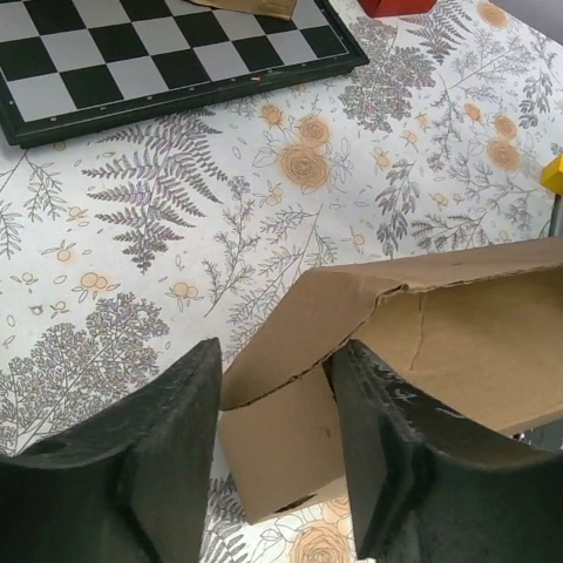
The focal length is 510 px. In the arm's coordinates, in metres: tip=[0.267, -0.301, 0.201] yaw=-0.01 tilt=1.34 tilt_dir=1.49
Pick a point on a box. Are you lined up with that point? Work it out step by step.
Box: pixel (530, 329)
Spot straight below the gripper: (278, 350)
Offset right in the picture ≈ 0.090 m
Offset up in the picture ≈ 0.015 m
Picture right, in the arm's axes = (cos(yaw), sin(yaw)) = (cos(-0.01), sin(-0.01)) = (1.000, -0.010)
Picture up, in the arm's axes = (-sin(yaw), cos(yaw)) = (0.010, 1.000)
Move = offset right · picture right + offset up · picture up = 0.090 · (1.000, -0.010) + 0.015 · (0.010, 1.000) = (0.090, 0.014) m
Goal = tip + move = (0.267, -0.301) + (0.090, 0.014) = (0.357, -0.287) m
Distance to move = √(0.090² + 0.014²) = 0.091 m
Lined up (within 0.02 m)? 0.091 ≥ 0.02, so no
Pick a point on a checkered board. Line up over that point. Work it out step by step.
Checkered board: pixel (92, 65)
Spot straight below the gripper: (278, 350)
Offset right in the picture ≈ -0.105 m
Offset up in the picture ≈ 0.263 m
Picture right, in the arm's axes = (cos(yaw), sin(yaw)) = (cos(-0.01), sin(-0.01)) = (1.000, -0.010)
Picture up, in the arm's axes = (-sin(yaw), cos(yaw)) = (0.010, 1.000)
Move = offset right · picture right + offset up · picture up = -0.105 · (1.000, -0.010) + 0.263 · (0.010, 1.000) = (-0.102, 0.264) m
Goal = tip + move = (0.267, -0.301) + (-0.102, 0.264) = (0.165, -0.037) m
Distance to move = √((-0.102)² + 0.264²) = 0.283 m
Lined up already (within 0.02 m)? 0.283 ≥ 0.02, so no
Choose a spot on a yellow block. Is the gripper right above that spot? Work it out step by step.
Yellow block: pixel (562, 173)
Spot straight below the gripper: (278, 350)
Offset right in the picture ≈ 0.323 m
Offset up in the picture ≈ 0.263 m
Picture right, in the arm's axes = (cos(yaw), sin(yaw)) = (cos(-0.01), sin(-0.01)) = (1.000, -0.010)
Picture up, in the arm's axes = (-sin(yaw), cos(yaw)) = (0.010, 1.000)
Move = offset right · picture right + offset up · picture up = 0.323 · (1.000, -0.010) + 0.263 · (0.010, 1.000) = (0.326, 0.260) m
Goal = tip + move = (0.267, -0.301) + (0.326, 0.260) = (0.593, -0.041) m
Distance to move = √(0.326² + 0.260²) = 0.417 m
Lined up (within 0.02 m)? 0.417 ≥ 0.02, so no
